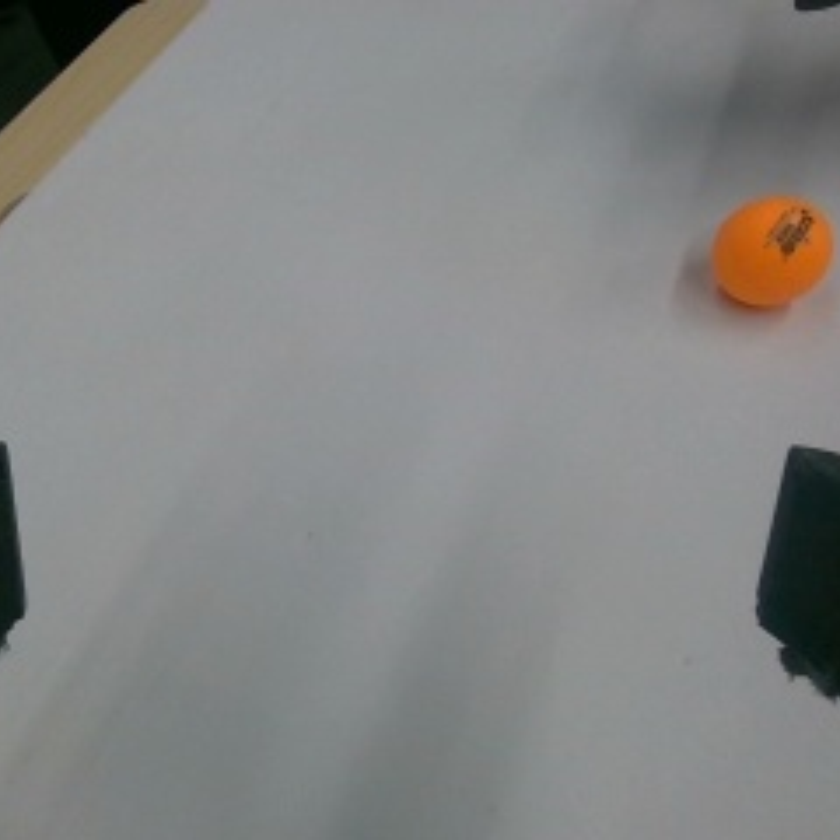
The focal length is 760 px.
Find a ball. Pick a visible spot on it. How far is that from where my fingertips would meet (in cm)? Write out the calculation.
Where the fingertips would meet: at (386, 470), depth ≈ 11.4 cm
Ball: at (775, 250), depth ≈ 26.8 cm
Ahead = object depth - fingertip depth = 26.8 - 11.4 = 15.4 cm
Right of the fingertips ≈ 15.1 cm
Down from the fingertips ≈ -6.8 cm
Straight-line distance = √(ahead² + right² + down²) = √(15.4² + 15.1² + (-6.8)²) = 22.6 cm
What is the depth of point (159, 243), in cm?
38.7
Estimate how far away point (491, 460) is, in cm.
27.9
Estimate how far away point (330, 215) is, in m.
0.376
